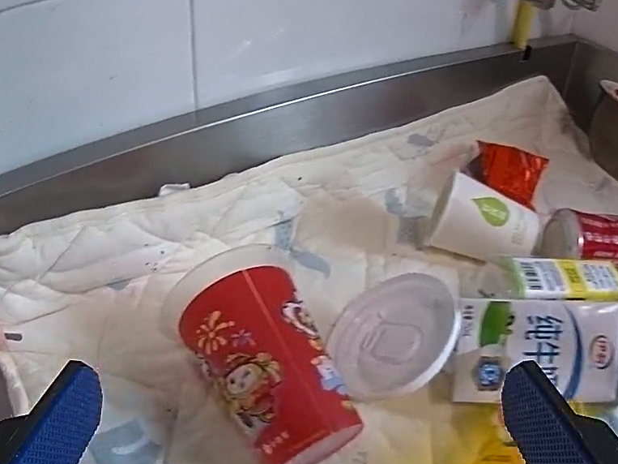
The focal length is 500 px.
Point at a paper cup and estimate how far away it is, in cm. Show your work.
Location: (475, 222)
Edges: (476, 258), (495, 191)
Apparent size = sqrt((495 - 476)^2 + (258 - 191)^2) = 70 px
Actual size ≈ 5.6 cm
Distance = focal length * actual size / apparent size = 500 * 5.6 / 70 = 40.0 cm
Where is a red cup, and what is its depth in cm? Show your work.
Location: (236, 310)
Edges: (214, 383), (319, 335)
Apparent size = sqrt((319 - 214)^2 + (383 - 335)^2) = 115 px
Actual size ≈ 6.3 cm
Distance = focal length * actual size / apparent size = 500 * 6.3 / 115 = 27.4 cm
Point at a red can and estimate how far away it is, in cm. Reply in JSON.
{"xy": [591, 237], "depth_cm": 35.7}
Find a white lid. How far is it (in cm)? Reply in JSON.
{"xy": [389, 343], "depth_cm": 31.9}
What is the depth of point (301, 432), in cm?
23.2
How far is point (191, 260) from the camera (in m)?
0.38
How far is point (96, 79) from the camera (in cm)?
30.3
